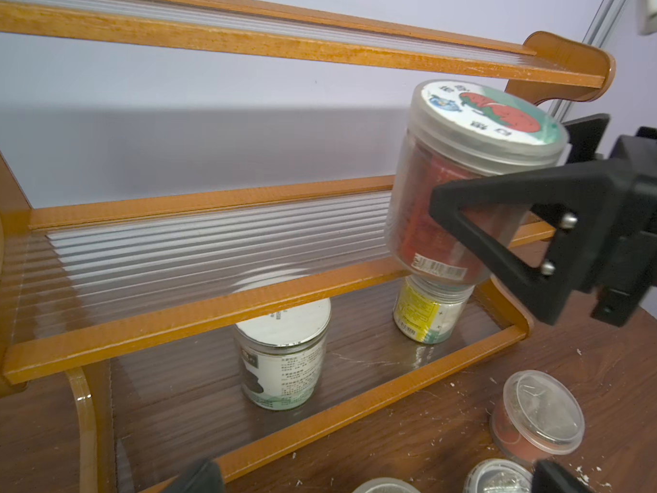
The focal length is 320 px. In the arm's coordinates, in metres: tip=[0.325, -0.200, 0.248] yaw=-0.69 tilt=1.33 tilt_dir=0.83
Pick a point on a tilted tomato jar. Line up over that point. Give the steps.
Tilted tomato jar: pixel (485, 119)
Going straight down, the gripper lands: below the image
Error right in the image ≈ 0.052 m
Error up in the image ≈ 0.145 m
Image right, in the arm's axes = (cos(yaw), sin(yaw)) = (cos(-0.69), sin(-0.69)) = (0.771, -0.637)
Image up, in the arm's axes = (-sin(yaw), cos(yaw)) = (0.637, 0.771)
Move = error right × image right + error up × image up = 0.052 × (0.771, -0.637) + 0.145 × (0.637, 0.771) = (0.132, 0.079) m
Target = tip + move = (0.325, -0.200) + (0.132, 0.079) = (0.457, -0.121) m
Distance to move = √(0.132² + 0.079²) = 0.154 m
Already lined up (within 0.02 m)? 0.154 ≥ 0.02, so no
